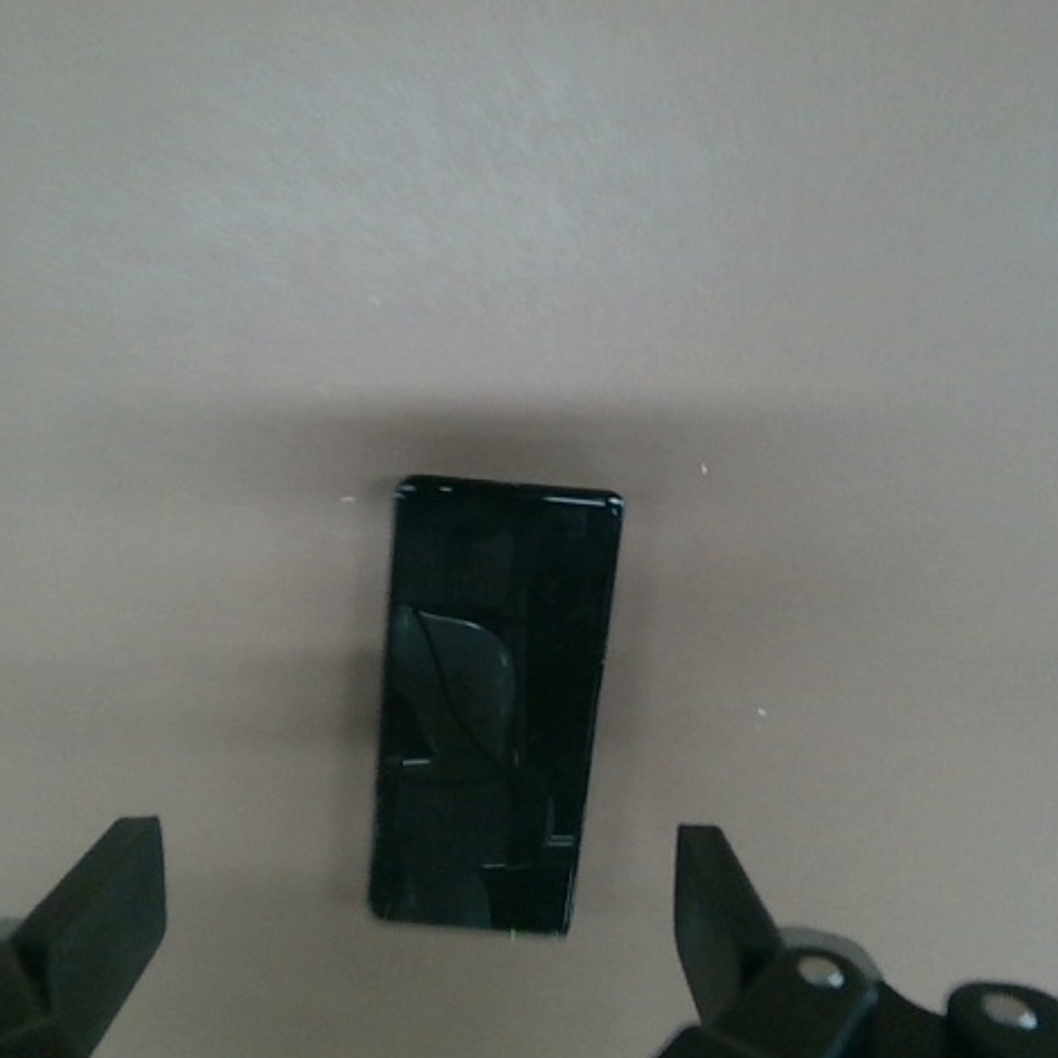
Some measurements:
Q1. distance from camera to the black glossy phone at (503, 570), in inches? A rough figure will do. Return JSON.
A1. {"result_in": 11}

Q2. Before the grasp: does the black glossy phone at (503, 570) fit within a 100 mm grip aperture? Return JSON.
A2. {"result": true}

